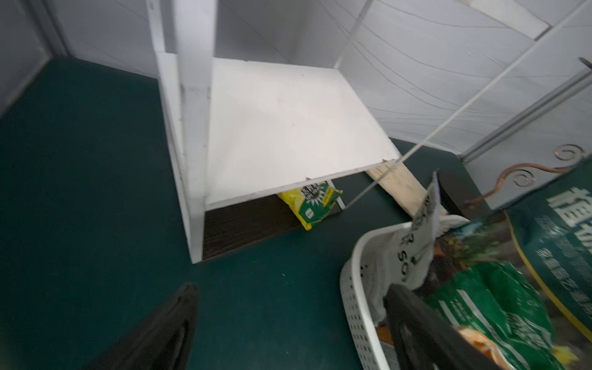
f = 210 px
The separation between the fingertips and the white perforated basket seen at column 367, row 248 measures 0.267 m.
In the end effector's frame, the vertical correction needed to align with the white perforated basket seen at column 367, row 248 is 0.152 m down.
